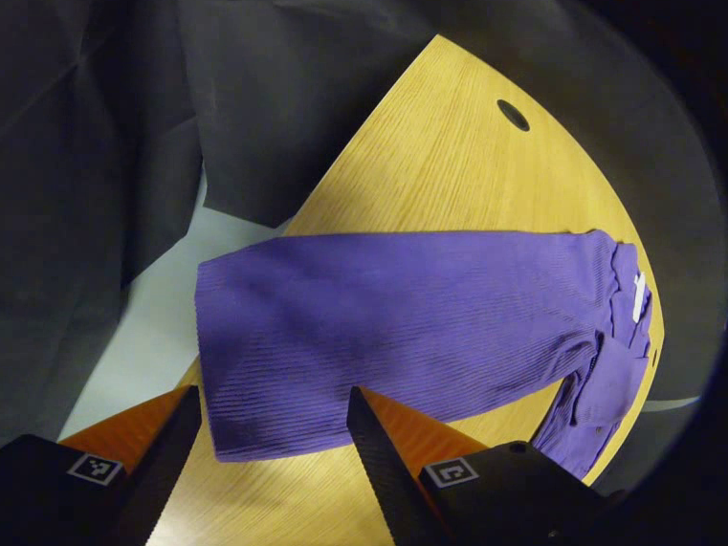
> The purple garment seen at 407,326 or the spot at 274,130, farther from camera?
The spot at 274,130 is further.
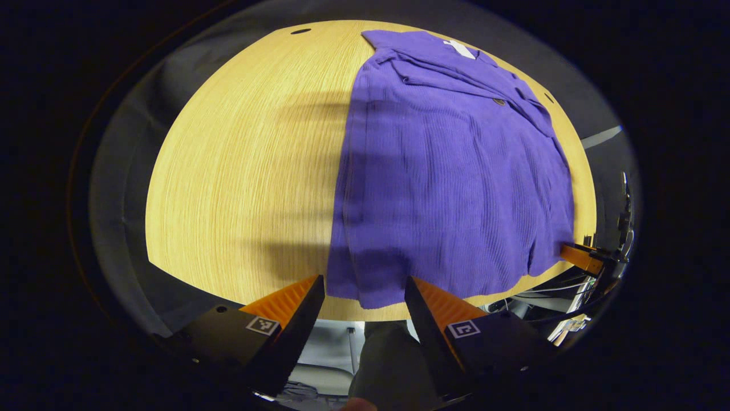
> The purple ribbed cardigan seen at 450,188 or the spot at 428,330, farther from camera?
The purple ribbed cardigan seen at 450,188 is further.
